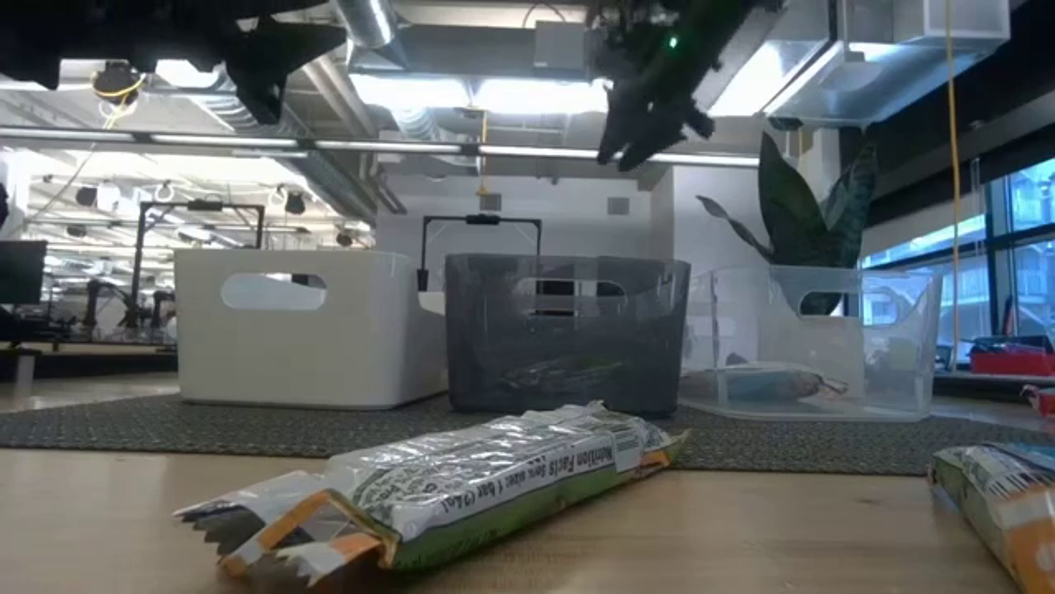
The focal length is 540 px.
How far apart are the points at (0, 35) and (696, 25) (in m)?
0.53
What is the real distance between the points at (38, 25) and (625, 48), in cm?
47.0
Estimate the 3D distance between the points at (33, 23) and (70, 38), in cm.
2.0
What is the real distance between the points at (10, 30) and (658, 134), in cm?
53.2
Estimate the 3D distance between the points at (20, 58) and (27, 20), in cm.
2.5
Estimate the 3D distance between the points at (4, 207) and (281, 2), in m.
0.28
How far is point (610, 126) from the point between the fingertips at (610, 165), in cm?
5.0
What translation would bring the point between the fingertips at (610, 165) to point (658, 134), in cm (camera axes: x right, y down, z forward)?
5.0, -3.1, -1.3
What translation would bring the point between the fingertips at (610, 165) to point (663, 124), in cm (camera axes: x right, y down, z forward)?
5.5, -4.1, -1.5
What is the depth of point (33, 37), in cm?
35.3
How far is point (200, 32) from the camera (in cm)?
37.6
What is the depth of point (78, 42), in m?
0.36
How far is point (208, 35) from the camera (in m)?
0.36
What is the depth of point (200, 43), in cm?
37.6
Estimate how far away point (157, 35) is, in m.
0.35
